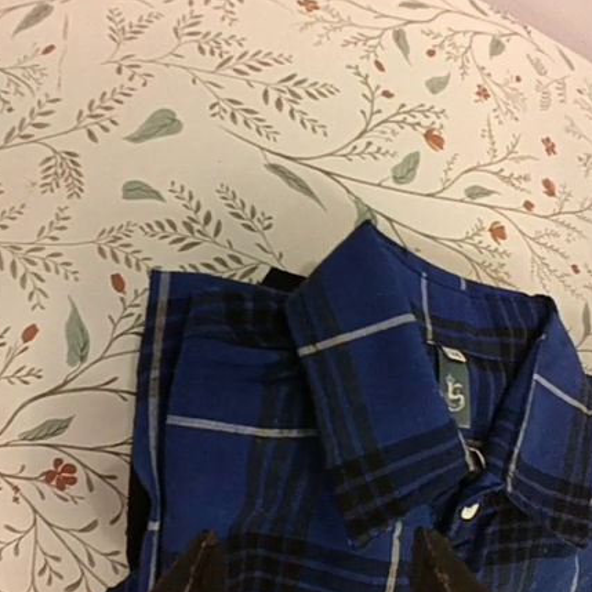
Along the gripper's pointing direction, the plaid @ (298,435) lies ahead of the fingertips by 70 millimeters.
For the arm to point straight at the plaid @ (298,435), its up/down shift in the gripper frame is 26 millimeters down.
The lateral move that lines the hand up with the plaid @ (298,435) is 7 millimeters left.
